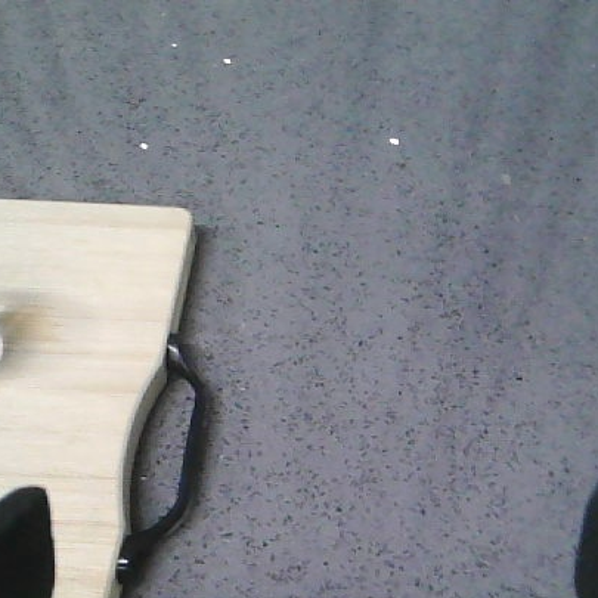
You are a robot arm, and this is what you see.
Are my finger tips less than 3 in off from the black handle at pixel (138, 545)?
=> no
